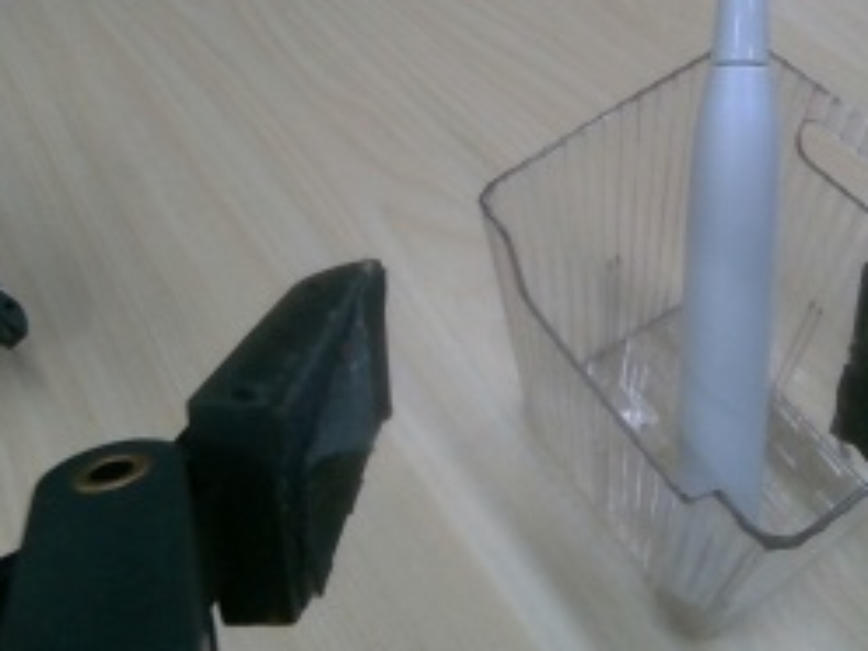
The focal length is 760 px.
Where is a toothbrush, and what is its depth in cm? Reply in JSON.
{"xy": [733, 243], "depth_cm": 19.7}
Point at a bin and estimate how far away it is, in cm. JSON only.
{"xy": [596, 313], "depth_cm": 26.1}
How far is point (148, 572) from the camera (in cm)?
5.3
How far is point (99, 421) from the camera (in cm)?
27.2
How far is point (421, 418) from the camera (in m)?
0.270
